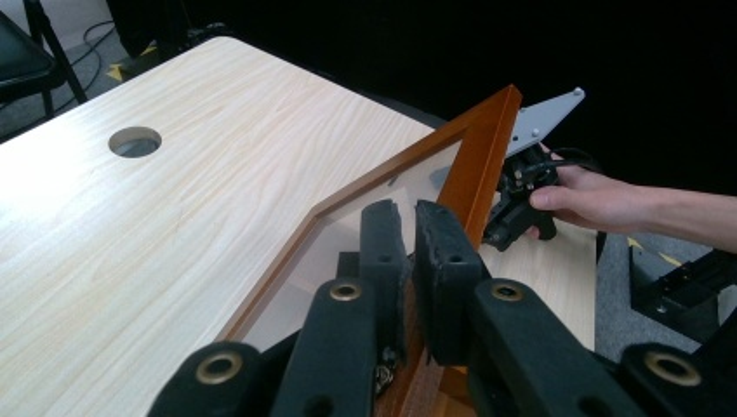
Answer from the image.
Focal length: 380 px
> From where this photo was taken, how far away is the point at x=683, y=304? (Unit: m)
1.347m
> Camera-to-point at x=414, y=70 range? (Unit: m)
0.787m
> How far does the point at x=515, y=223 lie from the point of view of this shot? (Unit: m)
0.359m
